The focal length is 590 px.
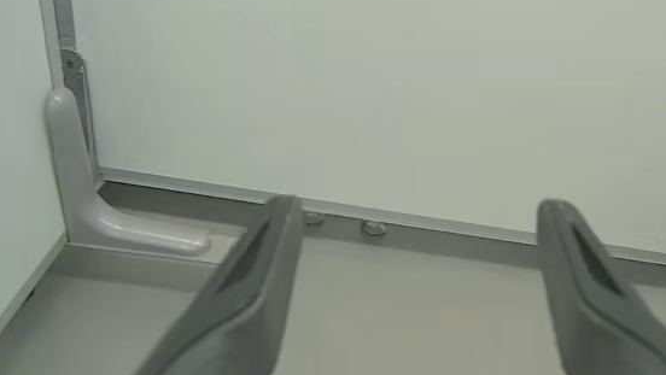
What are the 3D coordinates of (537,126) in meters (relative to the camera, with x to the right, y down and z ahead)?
(0.274, -0.084, 0.761)

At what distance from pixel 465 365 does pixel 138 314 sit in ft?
1.411

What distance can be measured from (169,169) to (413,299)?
39.9cm

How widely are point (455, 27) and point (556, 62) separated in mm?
135

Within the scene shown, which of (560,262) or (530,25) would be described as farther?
(530,25)

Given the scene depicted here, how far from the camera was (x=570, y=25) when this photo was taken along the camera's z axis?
0.689m

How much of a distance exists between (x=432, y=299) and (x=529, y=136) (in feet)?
0.888

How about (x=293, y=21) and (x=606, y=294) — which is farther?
(x=293, y=21)

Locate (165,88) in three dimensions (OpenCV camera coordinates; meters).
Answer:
(-0.217, -0.130, 0.811)

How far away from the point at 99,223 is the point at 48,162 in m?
0.100

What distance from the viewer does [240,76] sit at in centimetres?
78.6

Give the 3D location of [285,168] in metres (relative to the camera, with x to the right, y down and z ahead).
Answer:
(-0.065, -0.028, 0.850)

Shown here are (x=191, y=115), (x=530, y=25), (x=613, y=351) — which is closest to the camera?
(x=613, y=351)

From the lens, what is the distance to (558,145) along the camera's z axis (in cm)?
77.2

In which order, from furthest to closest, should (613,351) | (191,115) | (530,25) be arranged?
(191,115), (530,25), (613,351)

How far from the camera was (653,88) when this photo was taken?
0.713 metres

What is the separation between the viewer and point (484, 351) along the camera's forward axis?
2.496 ft

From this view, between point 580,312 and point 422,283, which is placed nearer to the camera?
point 580,312

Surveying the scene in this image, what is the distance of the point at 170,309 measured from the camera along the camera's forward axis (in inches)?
31.02

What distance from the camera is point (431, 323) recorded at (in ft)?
2.615

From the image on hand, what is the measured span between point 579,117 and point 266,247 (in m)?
0.734

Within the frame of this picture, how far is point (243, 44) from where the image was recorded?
76.3 cm

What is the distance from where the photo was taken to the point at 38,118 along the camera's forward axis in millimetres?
661
